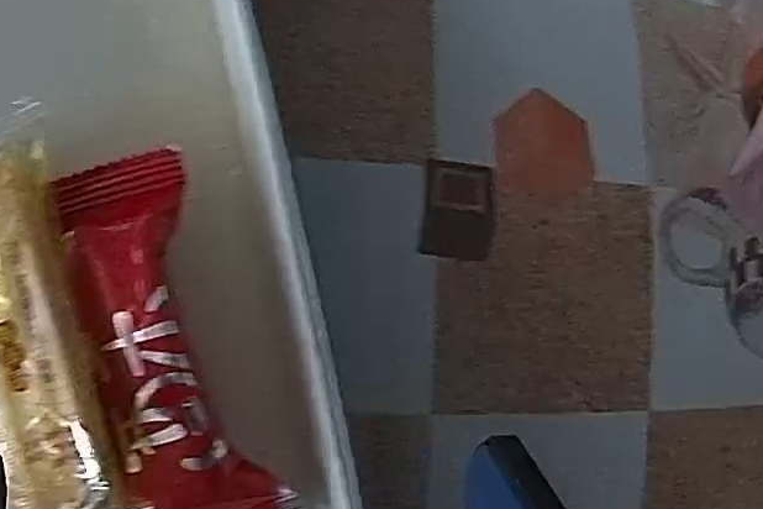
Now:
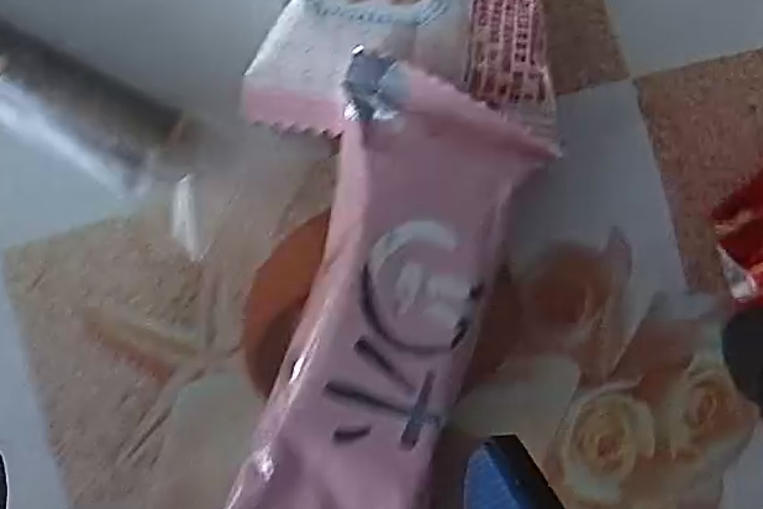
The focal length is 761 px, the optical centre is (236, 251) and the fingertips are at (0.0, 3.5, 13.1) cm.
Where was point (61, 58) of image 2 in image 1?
out of view
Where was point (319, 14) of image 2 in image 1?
out of view
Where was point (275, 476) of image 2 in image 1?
out of view
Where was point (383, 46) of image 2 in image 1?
out of view
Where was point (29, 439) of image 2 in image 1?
[632, 92]
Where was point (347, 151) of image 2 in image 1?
out of view
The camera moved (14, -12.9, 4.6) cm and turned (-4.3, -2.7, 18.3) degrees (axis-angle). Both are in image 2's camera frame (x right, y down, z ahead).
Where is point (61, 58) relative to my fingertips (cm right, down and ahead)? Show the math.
Match in image 1: out of view, so can't triangulate
Depth ~ 13.3 cm
Right of the camera ~ -3.2 cm
Down from the camera ~ -3.5 cm
From the fingertips = (right, down, depth) - fingertips = (-3.2, -3.5, 13.3) - (0.0, 3.5, 13.1) = (-3.2, -7.0, 0.2) cm
Between the fingers? no
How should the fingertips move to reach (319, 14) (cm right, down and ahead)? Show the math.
Match in image 1: out of view, so can't triangulate
Depth ~ 12.5 cm
Right of the camera ~ 1.4 cm
Down from the camera ~ -4.1 cm
From the fingertips = (right, down, depth) - fingertips = (1.4, -4.1, 12.5) - (0.0, 3.5, 13.1) = (1.4, -7.6, -0.6) cm
Between the fingers? no
